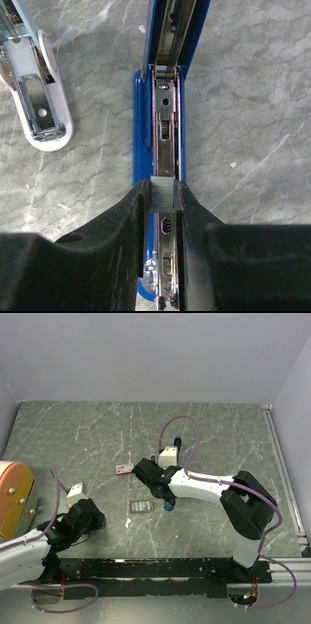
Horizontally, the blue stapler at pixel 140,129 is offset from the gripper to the left.
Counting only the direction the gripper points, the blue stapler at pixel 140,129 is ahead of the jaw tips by 4.2 centimeters.
